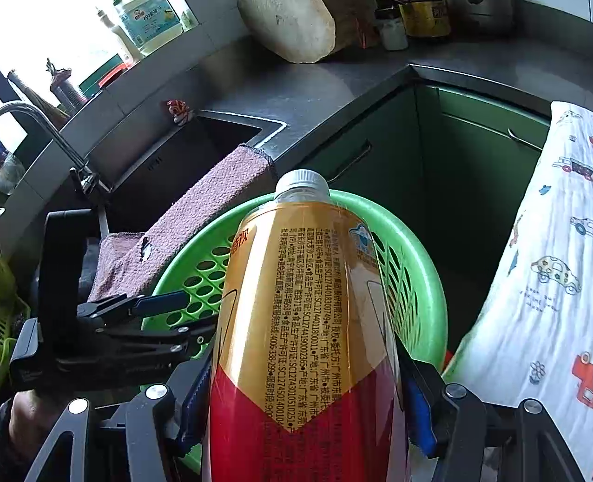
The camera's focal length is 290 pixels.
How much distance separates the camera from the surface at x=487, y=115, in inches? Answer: 16.3 in.
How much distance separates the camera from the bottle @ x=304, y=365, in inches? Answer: 2.9 in.
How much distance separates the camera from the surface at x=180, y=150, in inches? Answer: 27.1 in.
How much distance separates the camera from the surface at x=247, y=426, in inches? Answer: 2.5 in.
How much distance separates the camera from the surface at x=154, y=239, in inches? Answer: 15.1 in.
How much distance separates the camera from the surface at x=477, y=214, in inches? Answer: 23.9 in.
